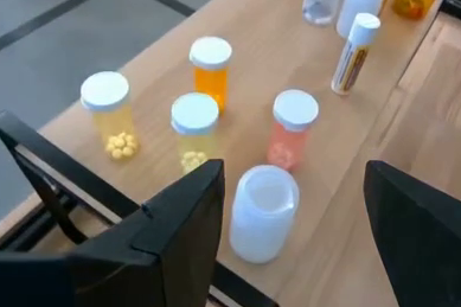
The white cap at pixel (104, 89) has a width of 2.6 cm.
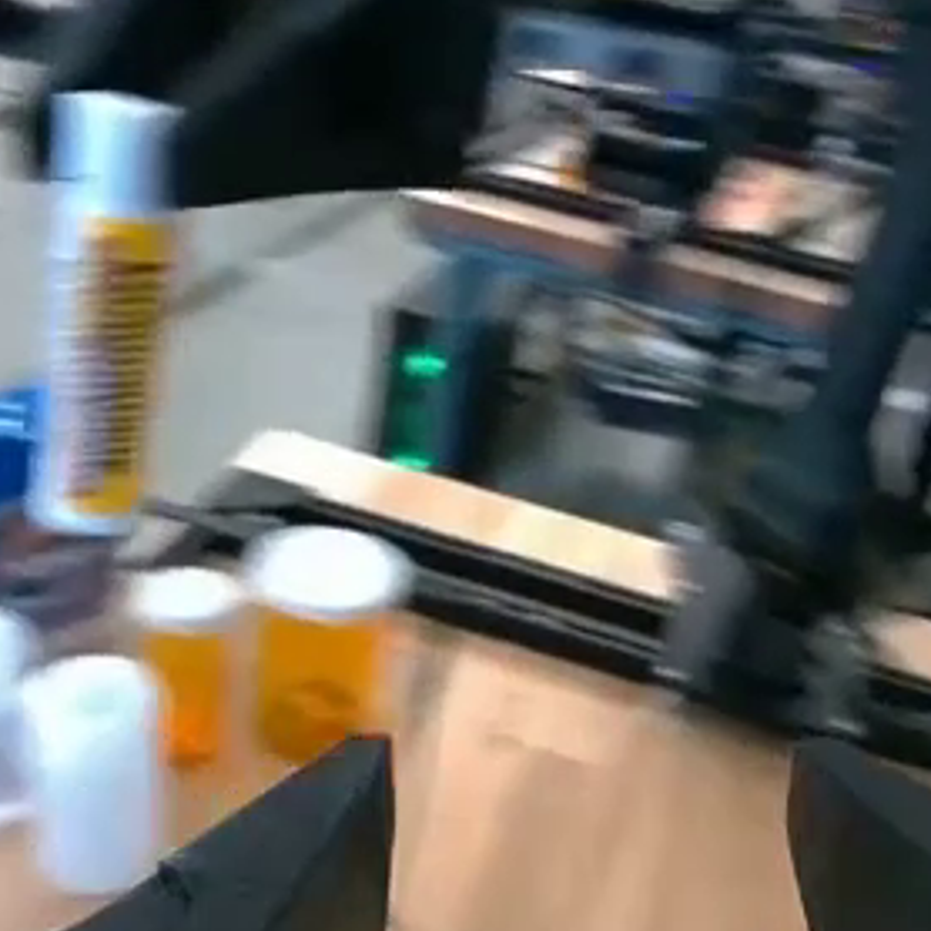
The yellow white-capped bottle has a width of 1.7 cm.
